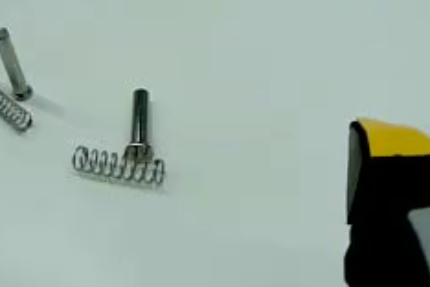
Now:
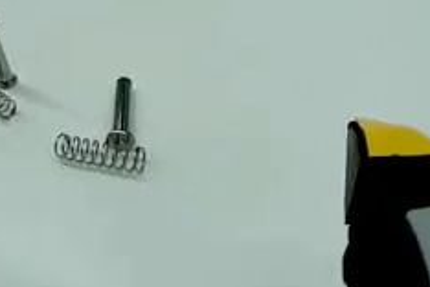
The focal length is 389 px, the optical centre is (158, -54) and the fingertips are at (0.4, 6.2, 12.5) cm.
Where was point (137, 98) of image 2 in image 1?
[154, 109]
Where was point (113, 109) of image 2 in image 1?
[131, 121]
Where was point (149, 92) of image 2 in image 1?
[167, 103]
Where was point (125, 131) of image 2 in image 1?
[144, 143]
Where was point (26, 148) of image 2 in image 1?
[42, 159]
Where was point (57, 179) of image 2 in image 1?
[75, 191]
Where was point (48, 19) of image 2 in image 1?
[62, 29]
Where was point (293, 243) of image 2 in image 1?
[297, 249]
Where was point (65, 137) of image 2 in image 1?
[83, 149]
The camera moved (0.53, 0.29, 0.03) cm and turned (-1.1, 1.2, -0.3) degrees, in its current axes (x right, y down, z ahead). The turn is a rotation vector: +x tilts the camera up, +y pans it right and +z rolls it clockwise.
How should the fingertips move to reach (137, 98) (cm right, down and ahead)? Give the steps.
In image 1: (154, 109)
Lens distortion: too large to triangulate
Estimated depth ≈ 24.9 cm
Right of the camera ≈ -1.5 cm
Down from the camera ≈ 10.3 cm
Offset = (right, down, depth) - fingertips = (-1.5, 10.3, 24.9) - (0.4, 6.2, 12.5) = (-1.9, 4.1, 12.4) cm
If I closed now, would that point be between the fingertips? no
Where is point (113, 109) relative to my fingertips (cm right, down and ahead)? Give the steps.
In image 1: (131, 121)
Lens distortion: too large to triangulate
Estimated depth ≈ 24.1 cm
Right of the camera ≈ -3.1 cm
Down from the camera ≈ 10.8 cm
Offset = (right, down, depth) - fingertips = (-3.1, 10.8, 24.1) - (0.4, 6.2, 12.5) = (-3.5, 4.6, 11.6) cm
If I closed now, would that point be between the fingertips? no
